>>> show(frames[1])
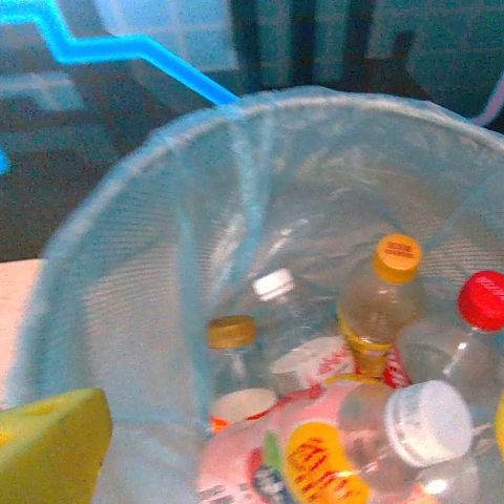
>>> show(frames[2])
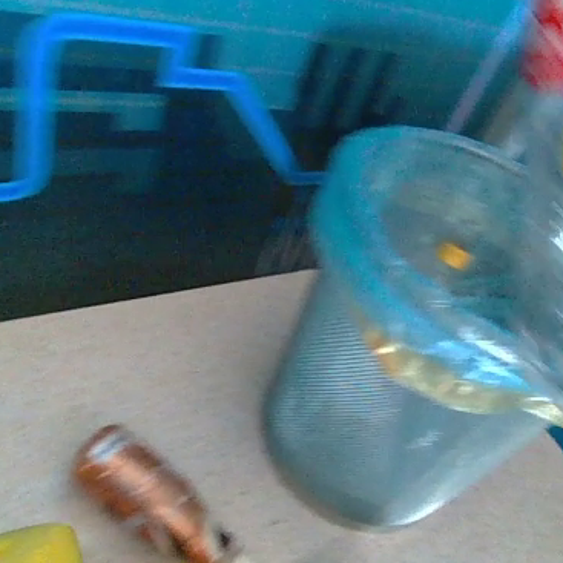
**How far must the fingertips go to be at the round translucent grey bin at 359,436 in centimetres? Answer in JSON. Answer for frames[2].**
{"value_cm": 38}

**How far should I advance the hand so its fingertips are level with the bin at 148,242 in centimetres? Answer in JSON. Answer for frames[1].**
{"value_cm": 13}

